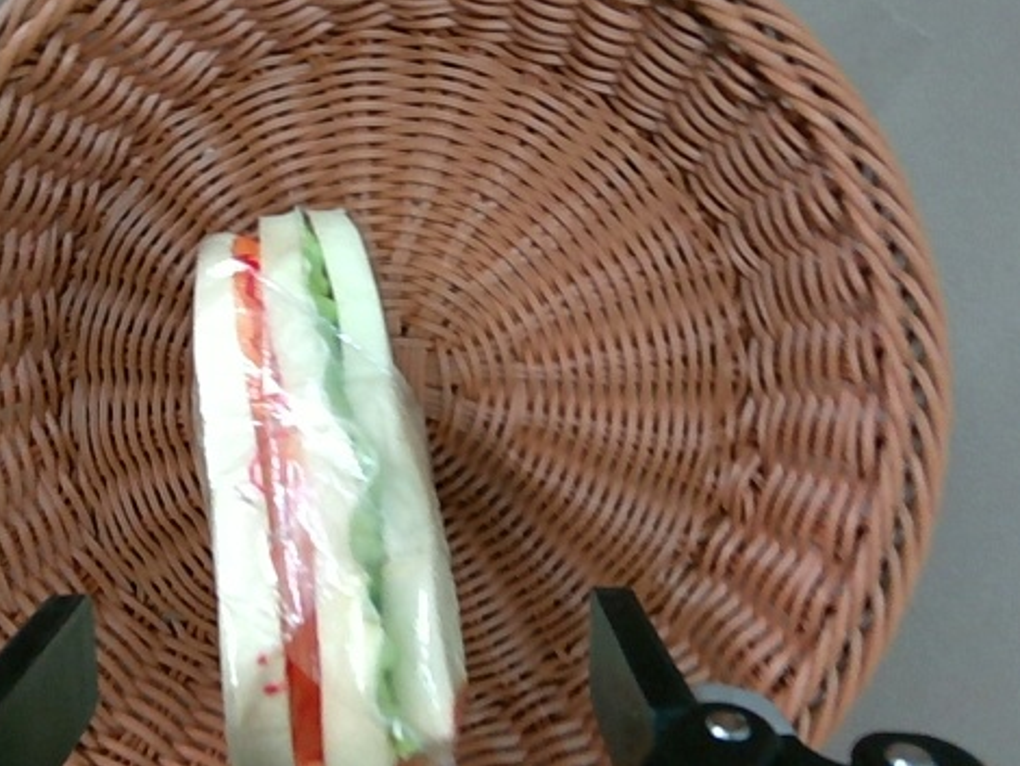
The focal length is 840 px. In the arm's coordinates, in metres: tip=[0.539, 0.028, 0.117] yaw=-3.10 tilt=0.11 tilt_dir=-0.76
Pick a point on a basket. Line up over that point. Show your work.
Basket: pixel (678, 263)
Spot straight below the gripper: (350, 528)
Error right in the image ≈ 0.090 m
Error up in the image ≈ 0.052 m
Image right, in the arm's axes = (cos(yaw), sin(yaw)) = (cos(-3.10), sin(-3.10)) = (-0.999, -0.042)
Image up, in the arm's axes = (-sin(yaw), cos(yaw)) = (0.042, -0.999)
Move = error right × image right + error up × image up = 0.090 × (-0.999, -0.042) + 0.052 × (0.042, -0.999) = (-0.088, -0.056) m
New position = tip + move = (0.539, 0.028) + (-0.088, -0.056) = (0.451, -0.028) m
Length of the move = √((-0.088)² + (-0.056)²) = 0.104 m
Already lined up (within 0.02 m)? 0.104 ≥ 0.02, so no
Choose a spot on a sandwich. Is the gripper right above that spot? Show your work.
Sandwich: pixel (315, 521)
Spot straight below the gripper: (350, 528)
Error right in the image ≈ -0.008 m
Error up in the image ≈ 0.000 m
Image right, in the arm's axes = (cos(yaw), sin(yaw)) = (cos(-3.10), sin(-3.10)) = (-0.999, -0.042)
Image up, in the arm's axes = (-sin(yaw), cos(yaw)) = (0.042, -0.999)
Move = error right × image right + error up × image up = -0.008 × (-0.999, -0.042) + 0.000 × (0.042, -0.999) = (0.008, 0.000) m
New position = tip + move = (0.539, 0.028) + (0.008, 0.000) = (0.547, 0.028) m
Length of the move = √(0.008² + 0.000²) = 0.008 m
Lined up (within 0.02 m)? 0.008 < 0.02, so yes
